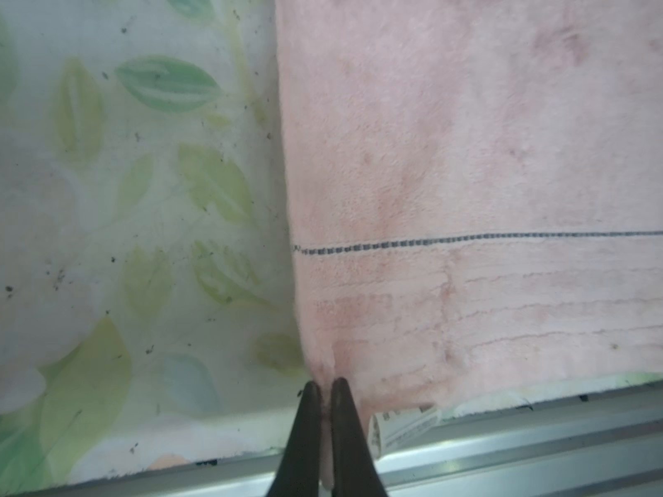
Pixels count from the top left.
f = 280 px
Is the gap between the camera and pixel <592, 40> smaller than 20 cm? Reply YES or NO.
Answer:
YES
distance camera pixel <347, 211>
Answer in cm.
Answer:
11.5
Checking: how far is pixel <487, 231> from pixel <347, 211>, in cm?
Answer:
6.1
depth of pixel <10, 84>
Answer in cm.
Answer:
9.9
